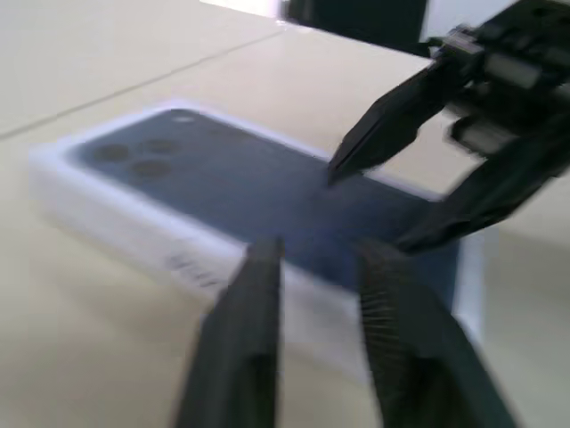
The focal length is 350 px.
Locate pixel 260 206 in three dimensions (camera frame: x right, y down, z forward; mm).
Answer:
(-11, -4, 144)

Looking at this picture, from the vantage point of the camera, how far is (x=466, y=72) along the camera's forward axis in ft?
0.47

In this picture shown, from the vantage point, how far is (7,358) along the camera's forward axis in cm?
11.4

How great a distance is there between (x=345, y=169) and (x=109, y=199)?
95 millimetres

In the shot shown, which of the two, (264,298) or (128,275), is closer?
(264,298)

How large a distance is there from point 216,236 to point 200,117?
0.321 ft

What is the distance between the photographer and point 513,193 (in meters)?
0.12

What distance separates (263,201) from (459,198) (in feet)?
0.24

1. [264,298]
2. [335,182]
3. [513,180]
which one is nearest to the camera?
[264,298]

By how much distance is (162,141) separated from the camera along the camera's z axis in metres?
0.17

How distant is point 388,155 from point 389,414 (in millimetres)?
116

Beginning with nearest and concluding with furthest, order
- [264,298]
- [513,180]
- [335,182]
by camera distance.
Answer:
1. [264,298]
2. [513,180]
3. [335,182]

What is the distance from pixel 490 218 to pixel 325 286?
0.07 meters

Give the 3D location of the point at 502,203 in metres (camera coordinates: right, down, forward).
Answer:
(0.073, -0.004, 0.118)

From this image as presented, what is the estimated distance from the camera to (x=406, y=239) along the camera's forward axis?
0.13 metres

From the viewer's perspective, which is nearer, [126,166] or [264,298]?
[264,298]

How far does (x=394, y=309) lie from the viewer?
2.64 inches

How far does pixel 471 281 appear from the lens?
0.473 ft

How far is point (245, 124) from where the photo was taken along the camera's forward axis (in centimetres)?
20.8

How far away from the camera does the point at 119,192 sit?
0.459 ft

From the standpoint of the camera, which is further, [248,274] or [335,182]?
[335,182]

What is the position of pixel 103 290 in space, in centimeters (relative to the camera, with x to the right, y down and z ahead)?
(-7.1, 2.9, 13.4)
